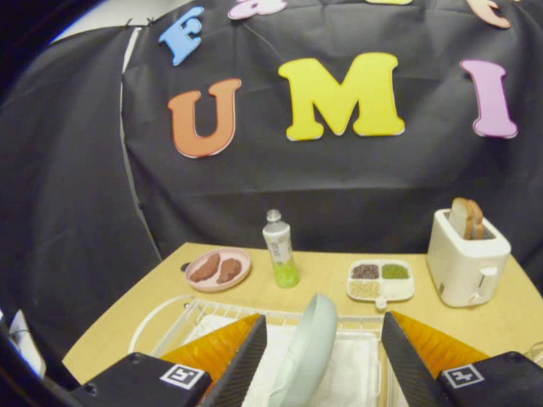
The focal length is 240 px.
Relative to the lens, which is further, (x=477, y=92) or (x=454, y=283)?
(x=477, y=92)

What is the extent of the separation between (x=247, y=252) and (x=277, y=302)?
0.285 m

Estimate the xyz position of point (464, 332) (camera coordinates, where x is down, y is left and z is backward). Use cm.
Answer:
(26.4, -32.8, -25.3)

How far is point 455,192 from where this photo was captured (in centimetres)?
55.3

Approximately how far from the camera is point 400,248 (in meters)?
0.673

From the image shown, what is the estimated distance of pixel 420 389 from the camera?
0.154ft

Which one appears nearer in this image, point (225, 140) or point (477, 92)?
point (477, 92)

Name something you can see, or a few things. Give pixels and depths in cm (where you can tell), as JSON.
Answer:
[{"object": "bottle", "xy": [279, 249], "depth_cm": 50.5}, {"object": "dish", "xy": [217, 269], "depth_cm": 64.3}, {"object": "worktop", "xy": [321, 270], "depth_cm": 57.5}, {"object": "plate", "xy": [306, 355]}, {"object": "rack", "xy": [173, 329], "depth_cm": 36.5}, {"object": "toaster", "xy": [466, 263], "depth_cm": 30.4}]

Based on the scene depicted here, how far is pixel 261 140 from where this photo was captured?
28.80 inches

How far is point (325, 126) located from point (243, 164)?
29.6cm

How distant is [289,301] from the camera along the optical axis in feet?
1.574

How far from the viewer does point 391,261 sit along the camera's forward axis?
53.3 cm

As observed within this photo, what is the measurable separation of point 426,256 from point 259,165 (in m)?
0.592

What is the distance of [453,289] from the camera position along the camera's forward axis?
0.326 meters

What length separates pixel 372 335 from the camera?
32.0 centimetres

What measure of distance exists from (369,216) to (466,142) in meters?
0.407

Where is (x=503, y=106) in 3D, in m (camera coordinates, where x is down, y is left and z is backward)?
(-0.375, -0.647, -0.386)

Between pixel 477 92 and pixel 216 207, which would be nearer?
pixel 477 92
